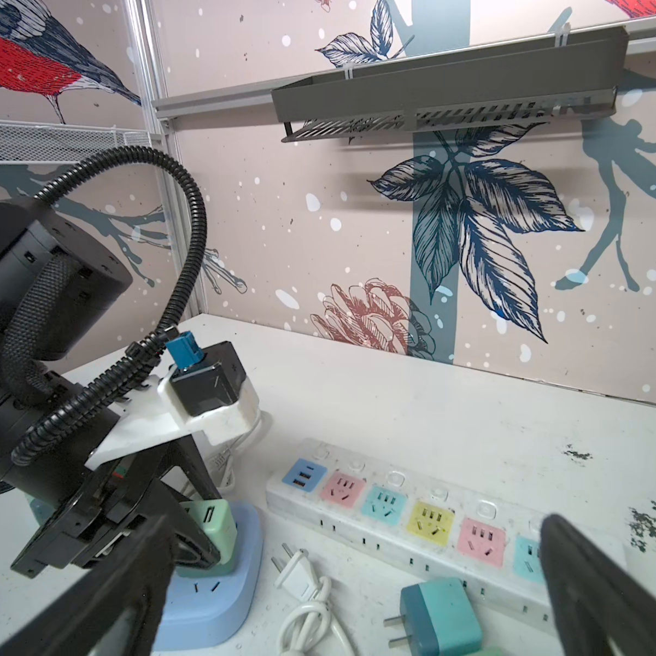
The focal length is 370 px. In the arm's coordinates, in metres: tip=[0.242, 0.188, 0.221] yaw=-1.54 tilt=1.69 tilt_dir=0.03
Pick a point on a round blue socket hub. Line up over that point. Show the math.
Round blue socket hub: pixel (206, 602)
Going straight down, the gripper lands: below the image
Offset right in the image ≈ -0.108 m
Offset up in the image ≈ 0.109 m
Image right, in the arm's axes = (cos(yaw), sin(yaw)) = (cos(-1.54), sin(-1.54)) = (0.031, -1.000)
Image up, in the arm's axes = (-sin(yaw), cos(yaw)) = (1.000, 0.031)
Move = offset right * image right + offset up * image up = -0.108 * (0.031, -1.000) + 0.109 * (1.000, 0.031) = (0.106, 0.111) m
New position = tip + move = (0.242, 0.188) + (0.106, 0.111) = (0.348, 0.299) m
Distance to move = sqrt(0.106^2 + 0.111^2) = 0.153 m
Lined up before the move (within 0.02 m)? 0.153 >= 0.02, so no
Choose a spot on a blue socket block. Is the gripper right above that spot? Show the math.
Blue socket block: pixel (304, 474)
Going straight down, the gripper lands: below the image
Offset right in the image ≈ -0.052 m
Offset up in the image ≈ 0.224 m
Image right, in the arm's axes = (cos(yaw), sin(yaw)) = (cos(-1.54), sin(-1.54)) = (0.031, -1.000)
Image up, in the arm's axes = (-sin(yaw), cos(yaw)) = (1.000, 0.031)
Move = offset right * image right + offset up * image up = -0.052 * (0.031, -1.000) + 0.224 * (1.000, 0.031) = (0.222, 0.059) m
New position = tip + move = (0.242, 0.188) + (0.222, 0.059) = (0.464, 0.247) m
Distance to move = sqrt(0.222^2 + 0.059^2) = 0.230 m
Lined up (within 0.02 m)? 0.230 >= 0.02, so no
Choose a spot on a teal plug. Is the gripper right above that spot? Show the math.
Teal plug: pixel (443, 630)
Going straight down, the gripper lands: below the image
Offset right in the image ≈ 0.055 m
Offset up in the image ≈ 0.090 m
Image right, in the arm's axes = (cos(yaw), sin(yaw)) = (cos(-1.54), sin(-1.54)) = (0.031, -1.000)
Image up, in the arm's axes = (-sin(yaw), cos(yaw)) = (1.000, 0.031)
Move = offset right * image right + offset up * image up = 0.055 * (0.031, -1.000) + 0.090 * (1.000, 0.031) = (0.092, -0.052) m
New position = tip + move = (0.242, 0.188) + (0.092, -0.052) = (0.334, 0.136) m
Distance to move = sqrt(0.092^2 + (-0.052)^2) = 0.106 m
Lined up (within 0.02 m)? 0.106 >= 0.02, so no
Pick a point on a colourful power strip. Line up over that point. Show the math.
Colourful power strip: pixel (432, 527)
Going straight down, the gripper lands: below the image
Offset right in the image ≈ 0.062 m
Offset up in the image ≈ 0.162 m
Image right, in the arm's axes = (cos(yaw), sin(yaw)) = (cos(-1.54), sin(-1.54)) = (0.031, -1.000)
Image up, in the arm's axes = (-sin(yaw), cos(yaw)) = (1.000, 0.031)
Move = offset right * image right + offset up * image up = 0.062 * (0.031, -1.000) + 0.162 * (1.000, 0.031) = (0.164, -0.057) m
New position = tip + move = (0.242, 0.188) + (0.164, -0.057) = (0.406, 0.131) m
Distance to move = sqrt(0.164^2 + (-0.057)^2) = 0.174 m
Lined up before the move (within 0.02 m)? 0.174 >= 0.02, so no
